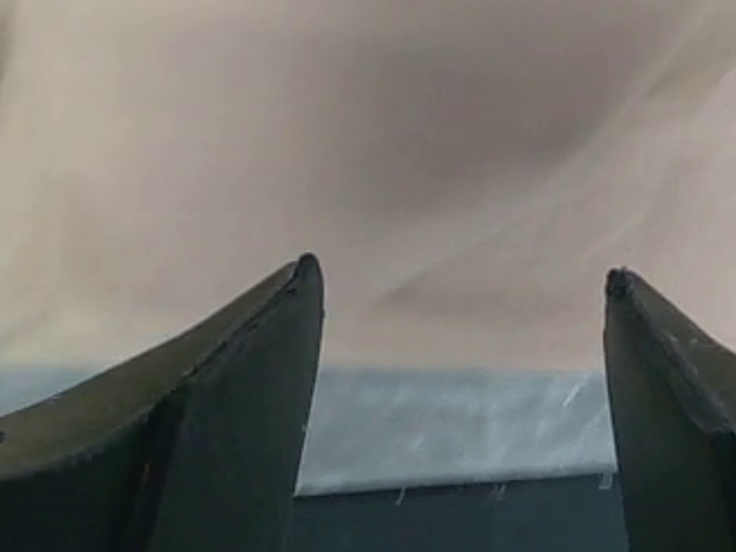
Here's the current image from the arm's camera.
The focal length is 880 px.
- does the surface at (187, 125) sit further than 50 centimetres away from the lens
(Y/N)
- N
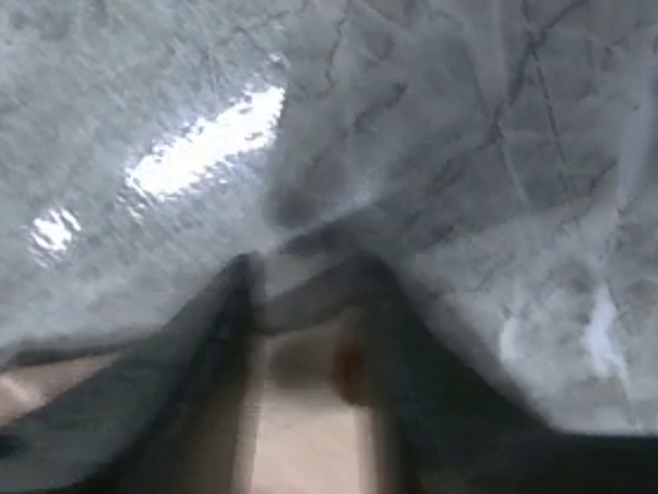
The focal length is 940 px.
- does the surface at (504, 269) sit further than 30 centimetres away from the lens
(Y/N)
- N
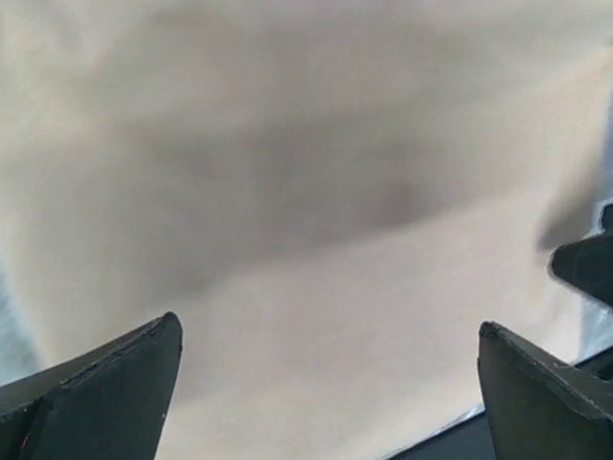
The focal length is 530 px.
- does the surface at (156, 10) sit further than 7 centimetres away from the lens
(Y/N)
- Y
